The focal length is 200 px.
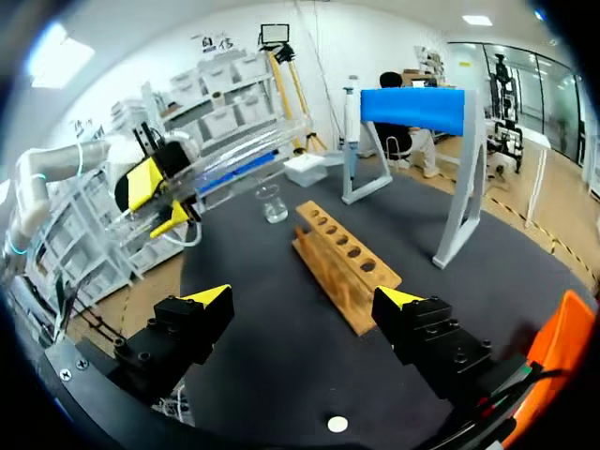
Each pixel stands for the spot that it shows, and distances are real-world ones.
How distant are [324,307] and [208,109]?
2218 millimetres

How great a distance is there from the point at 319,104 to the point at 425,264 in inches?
101.18

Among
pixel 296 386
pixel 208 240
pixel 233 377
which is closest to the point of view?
pixel 296 386

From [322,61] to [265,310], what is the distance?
112.88 inches

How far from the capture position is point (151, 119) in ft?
3.940

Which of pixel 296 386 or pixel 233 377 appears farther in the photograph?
pixel 233 377

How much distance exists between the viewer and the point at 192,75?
4.165 feet

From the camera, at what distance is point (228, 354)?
24.7cm

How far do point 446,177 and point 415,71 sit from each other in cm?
251.6

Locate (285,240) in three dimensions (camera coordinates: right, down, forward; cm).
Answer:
(-4.2, 4.9, 44.8)

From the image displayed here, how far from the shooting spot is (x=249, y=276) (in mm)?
385

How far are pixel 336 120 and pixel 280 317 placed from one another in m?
2.728

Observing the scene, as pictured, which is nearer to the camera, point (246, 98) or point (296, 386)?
point (296, 386)

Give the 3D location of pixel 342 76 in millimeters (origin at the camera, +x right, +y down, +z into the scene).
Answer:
(549, -2016, 2234)

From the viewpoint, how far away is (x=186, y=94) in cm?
131.5

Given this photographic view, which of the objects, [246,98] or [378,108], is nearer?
[378,108]

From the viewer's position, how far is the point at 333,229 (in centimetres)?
30.8

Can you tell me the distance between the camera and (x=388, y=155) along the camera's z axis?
1.626 metres

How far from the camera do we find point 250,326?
0.286 metres

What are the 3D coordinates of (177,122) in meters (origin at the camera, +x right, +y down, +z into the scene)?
(-1.370, -1.049, 1.640)

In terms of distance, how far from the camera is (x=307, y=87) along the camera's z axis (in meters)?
2.141

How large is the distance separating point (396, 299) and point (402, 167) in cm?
239.7

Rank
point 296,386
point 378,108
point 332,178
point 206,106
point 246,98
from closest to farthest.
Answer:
point 296,386
point 378,108
point 332,178
point 246,98
point 206,106
